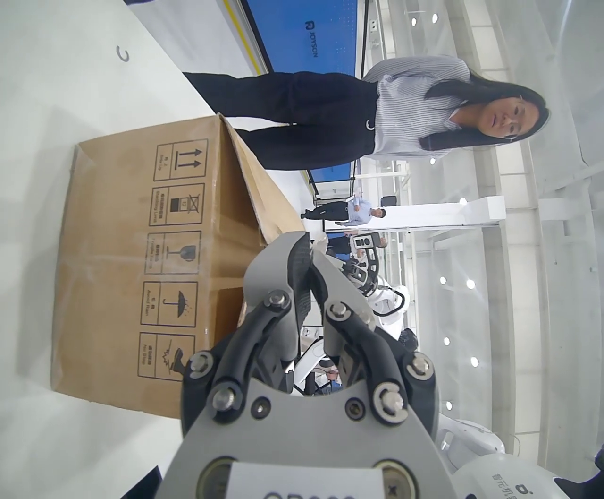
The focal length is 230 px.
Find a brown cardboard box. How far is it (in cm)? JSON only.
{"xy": [142, 259], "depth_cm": 16.8}
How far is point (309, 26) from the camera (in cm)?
195.9
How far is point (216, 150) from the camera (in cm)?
17.8
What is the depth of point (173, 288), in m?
0.160
